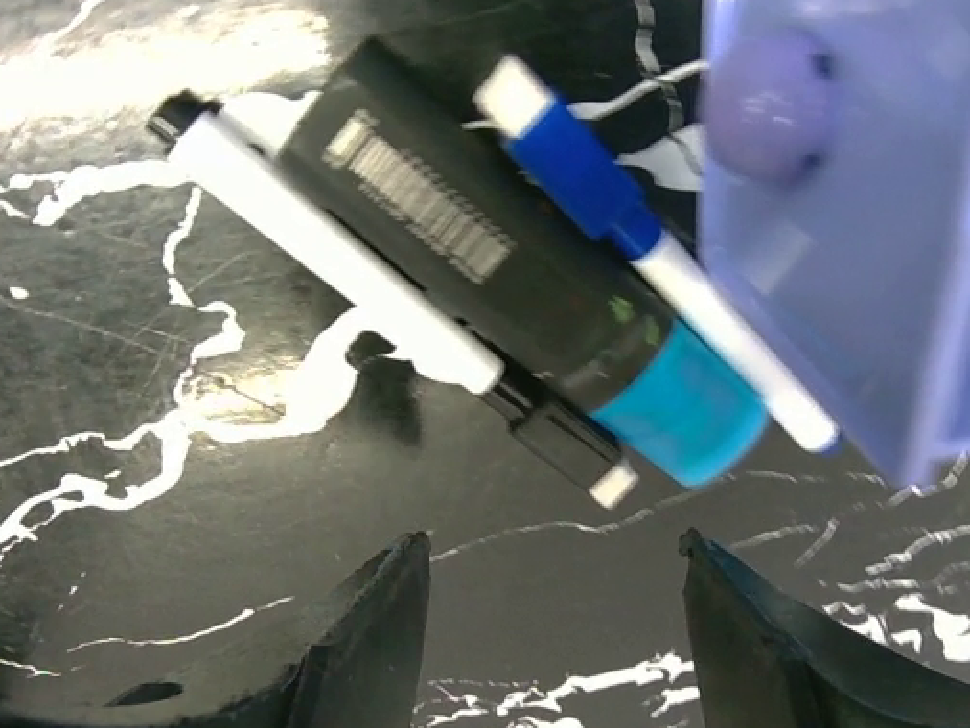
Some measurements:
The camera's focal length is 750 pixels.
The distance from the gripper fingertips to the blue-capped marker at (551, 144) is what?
Around 75mm
